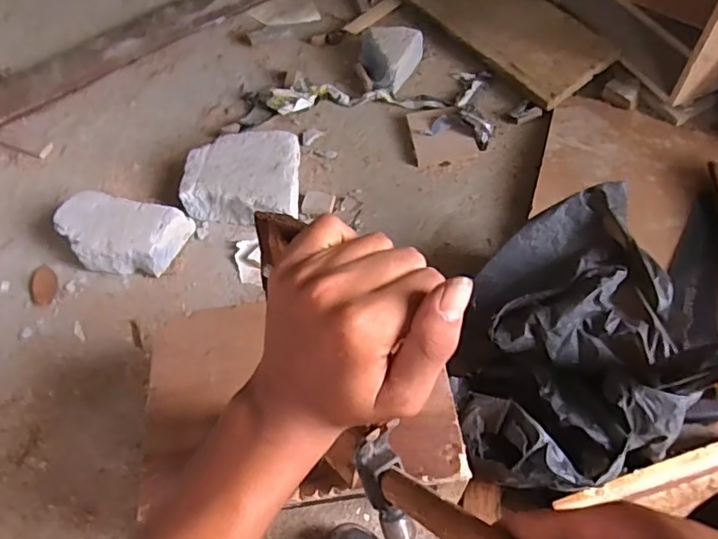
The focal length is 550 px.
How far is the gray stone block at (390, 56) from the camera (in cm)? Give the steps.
Endpoints: (391, 26), (392, 95)
Real size: about 14.1 cm
Size in pixels = sqrt((392 - 391)^2 + (95 - 26)^2) = 69 px
Depth = focal length * real size / size in pixels = 550 * 14.1 / 69 = 112.4 cm
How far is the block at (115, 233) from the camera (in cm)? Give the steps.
Endpoints: (52, 217), (185, 244)
Real size: about 23.1 cm
Size in pixels = sqrt((185 - 52)^2 + (244 - 217)^2) = 136 px
Depth = focal length * real size / size in pixels = 550 * 23.1 / 136 = 93.4 cm
